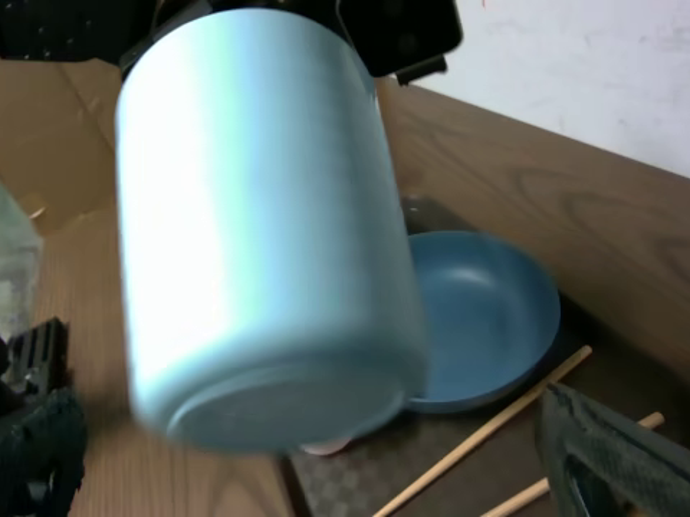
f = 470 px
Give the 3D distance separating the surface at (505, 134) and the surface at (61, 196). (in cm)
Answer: 81.8 centimetres
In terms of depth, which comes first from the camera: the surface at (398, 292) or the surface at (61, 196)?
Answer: the surface at (398, 292)
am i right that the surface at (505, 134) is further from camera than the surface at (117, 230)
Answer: no
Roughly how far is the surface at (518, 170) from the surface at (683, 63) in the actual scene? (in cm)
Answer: 19.7 centimetres
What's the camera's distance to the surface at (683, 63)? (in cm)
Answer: 49.0 centimetres
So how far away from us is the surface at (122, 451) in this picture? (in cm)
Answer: 44.9 centimetres
